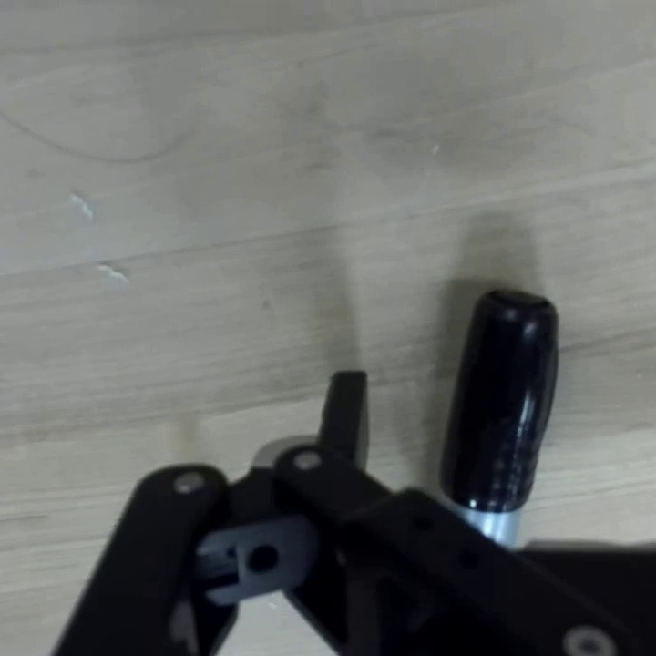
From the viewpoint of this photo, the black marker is 15.0 centimetres away.
